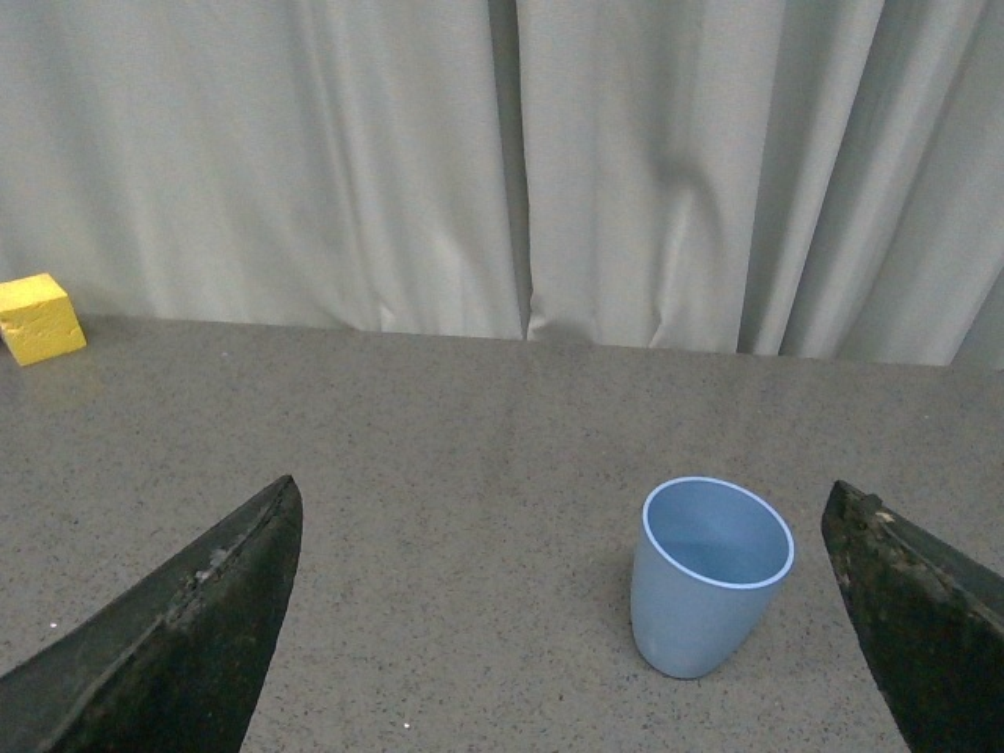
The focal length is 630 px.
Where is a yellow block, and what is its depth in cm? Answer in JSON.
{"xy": [40, 319], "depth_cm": 59.5}
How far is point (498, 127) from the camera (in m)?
0.566
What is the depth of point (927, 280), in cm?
66.5
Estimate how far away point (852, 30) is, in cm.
51.9
